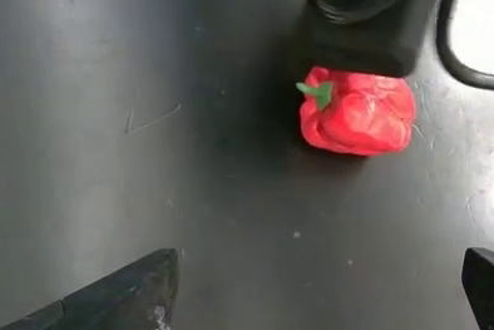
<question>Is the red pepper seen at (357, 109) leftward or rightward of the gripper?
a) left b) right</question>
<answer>b)</answer>
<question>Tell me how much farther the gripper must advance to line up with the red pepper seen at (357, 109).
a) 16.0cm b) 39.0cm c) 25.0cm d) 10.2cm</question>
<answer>a)</answer>
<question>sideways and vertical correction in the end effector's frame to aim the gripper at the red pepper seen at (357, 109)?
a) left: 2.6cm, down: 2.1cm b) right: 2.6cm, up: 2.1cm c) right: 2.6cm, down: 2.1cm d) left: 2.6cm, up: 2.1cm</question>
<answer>b)</answer>
